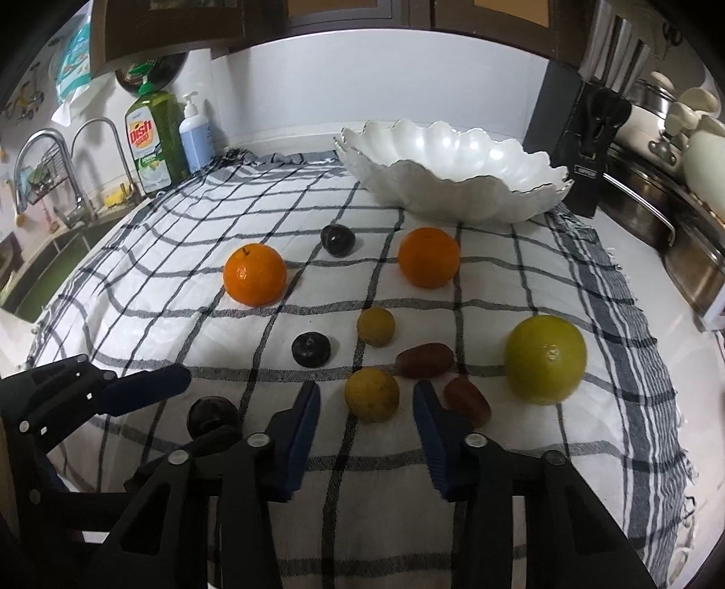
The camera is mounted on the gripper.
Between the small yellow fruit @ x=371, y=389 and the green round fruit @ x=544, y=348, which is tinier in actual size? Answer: small yellow fruit
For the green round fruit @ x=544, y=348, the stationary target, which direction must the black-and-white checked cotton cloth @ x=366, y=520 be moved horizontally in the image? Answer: right
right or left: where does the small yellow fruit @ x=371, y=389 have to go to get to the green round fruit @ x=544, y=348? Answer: right
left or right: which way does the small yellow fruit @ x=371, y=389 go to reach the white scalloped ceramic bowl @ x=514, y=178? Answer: right
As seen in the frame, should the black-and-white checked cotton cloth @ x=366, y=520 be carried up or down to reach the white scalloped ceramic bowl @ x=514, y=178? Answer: up
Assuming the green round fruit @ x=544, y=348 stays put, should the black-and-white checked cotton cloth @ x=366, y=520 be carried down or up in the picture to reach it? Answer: up
